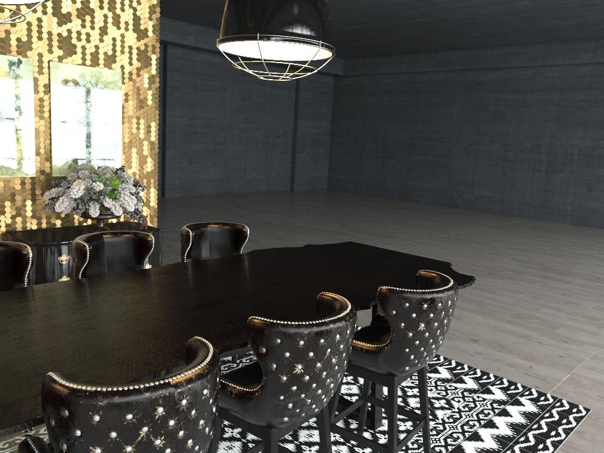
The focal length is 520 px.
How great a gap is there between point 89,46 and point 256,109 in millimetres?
10612

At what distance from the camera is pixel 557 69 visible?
12.8 m

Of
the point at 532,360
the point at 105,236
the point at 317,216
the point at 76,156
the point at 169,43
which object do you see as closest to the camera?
the point at 105,236

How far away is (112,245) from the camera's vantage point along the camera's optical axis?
3203 millimetres

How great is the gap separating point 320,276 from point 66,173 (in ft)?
9.88

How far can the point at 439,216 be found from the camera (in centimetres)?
1291

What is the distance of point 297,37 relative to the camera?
2.45 m

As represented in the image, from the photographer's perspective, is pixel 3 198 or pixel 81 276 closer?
pixel 81 276

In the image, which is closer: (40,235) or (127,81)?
(40,235)

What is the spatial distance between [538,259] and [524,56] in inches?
270

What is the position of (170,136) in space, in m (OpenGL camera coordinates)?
(-3.39, 2.17, -13.43)

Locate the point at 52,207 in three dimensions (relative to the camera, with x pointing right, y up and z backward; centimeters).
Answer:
(-224, 12, -471)

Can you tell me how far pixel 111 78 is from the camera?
532 centimetres

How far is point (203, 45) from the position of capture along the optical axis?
13143 millimetres

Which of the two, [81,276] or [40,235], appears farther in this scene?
[40,235]

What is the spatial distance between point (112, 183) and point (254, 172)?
11.1 m

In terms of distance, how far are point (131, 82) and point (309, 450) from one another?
13.7ft

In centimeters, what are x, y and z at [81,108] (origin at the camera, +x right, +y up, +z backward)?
(-217, 111, -515)

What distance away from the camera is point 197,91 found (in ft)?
45.3

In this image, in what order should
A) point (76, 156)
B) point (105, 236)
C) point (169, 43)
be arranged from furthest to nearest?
point (169, 43) → point (76, 156) → point (105, 236)

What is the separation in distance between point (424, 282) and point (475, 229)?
9045 millimetres

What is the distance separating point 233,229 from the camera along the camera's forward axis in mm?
3768

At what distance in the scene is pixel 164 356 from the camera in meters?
1.91
